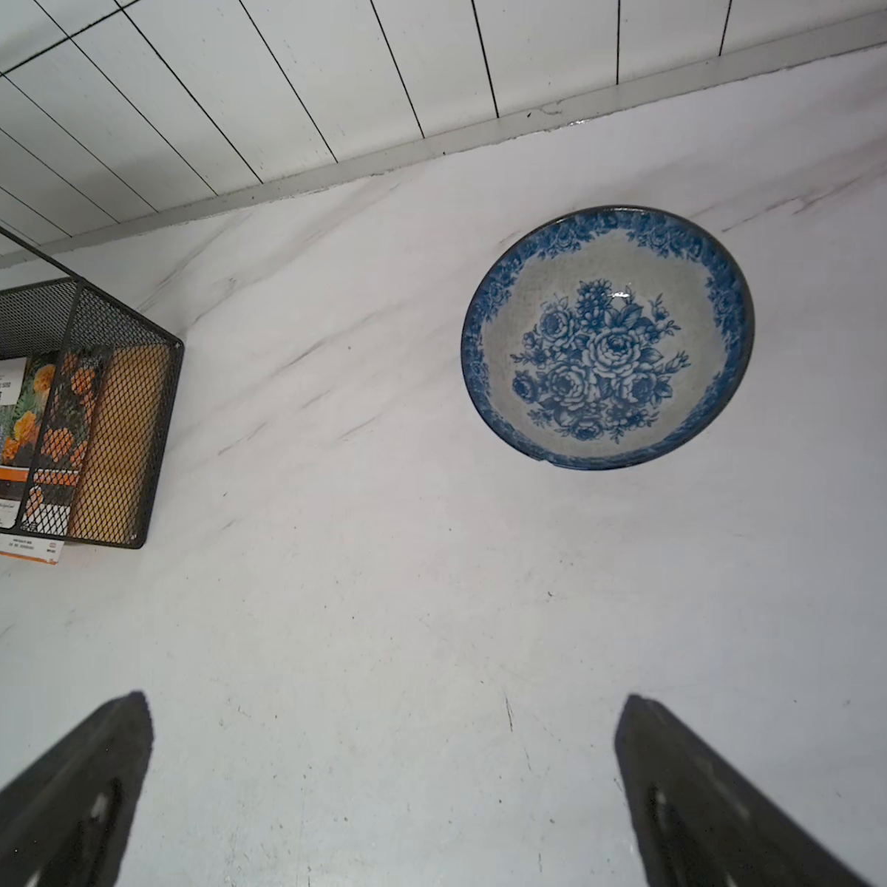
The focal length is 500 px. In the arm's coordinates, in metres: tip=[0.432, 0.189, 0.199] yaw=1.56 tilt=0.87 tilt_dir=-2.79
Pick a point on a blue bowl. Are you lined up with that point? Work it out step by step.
Blue bowl: pixel (605, 338)
Spot straight below the gripper: (530, 667)
Gap right in the picture ~ 0.055 m
Gap up in the picture ~ 0.155 m
Picture right, in the arm's axes = (cos(yaw), sin(yaw)) = (cos(1.56), sin(1.56)) = (0.011, 1.000)
Picture up, in the arm's axes = (-sin(yaw), cos(yaw)) = (-1.000, 0.011)
Move = gap right * picture right + gap up * picture up = 0.055 * (0.011, 1.000) + 0.155 * (-1.000, 0.011) = (-0.154, 0.057) m
Goal = tip + move = (0.432, 0.189) + (-0.154, 0.057) = (0.278, 0.246) m
Length of the move = sqrt((-0.154)**2 + 0.057**2) = 0.164 m
Lined up (within 0.02 m)? 0.164 >= 0.02, so no
